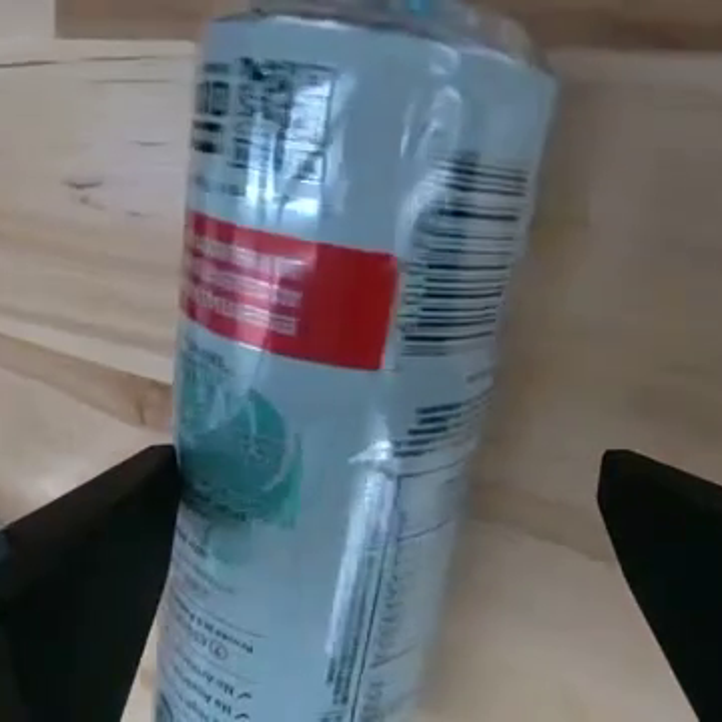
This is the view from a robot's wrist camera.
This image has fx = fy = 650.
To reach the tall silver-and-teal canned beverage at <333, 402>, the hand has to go left.
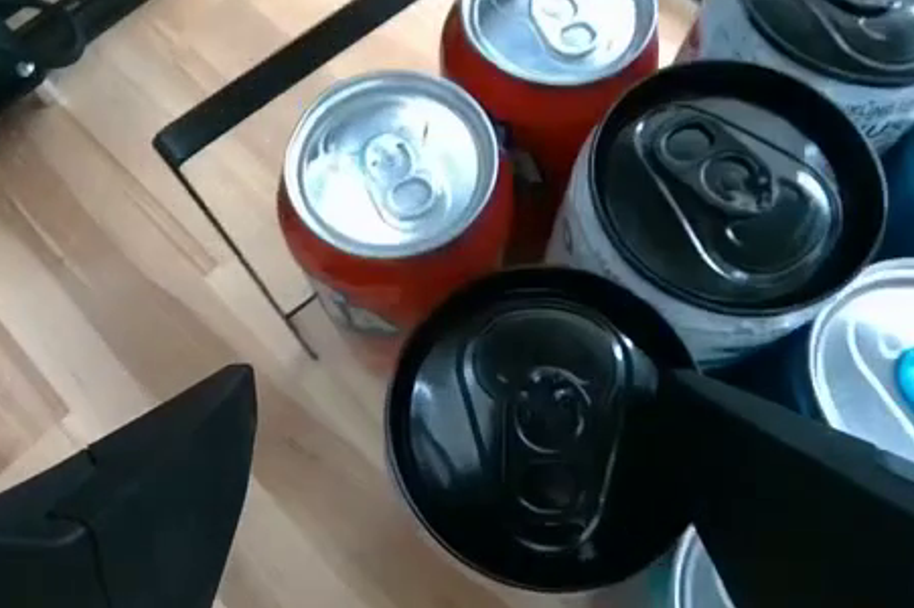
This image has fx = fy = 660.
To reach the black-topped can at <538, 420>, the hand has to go right.
